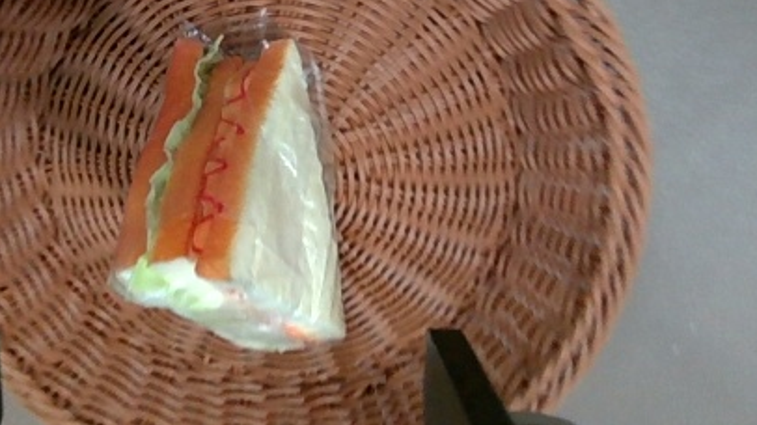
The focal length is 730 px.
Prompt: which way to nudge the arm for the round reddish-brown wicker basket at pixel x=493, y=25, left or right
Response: Right.

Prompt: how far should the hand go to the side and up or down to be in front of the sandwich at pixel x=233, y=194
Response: 1mm right, 15mm up.

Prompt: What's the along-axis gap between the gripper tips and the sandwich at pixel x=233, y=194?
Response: About 67mm.

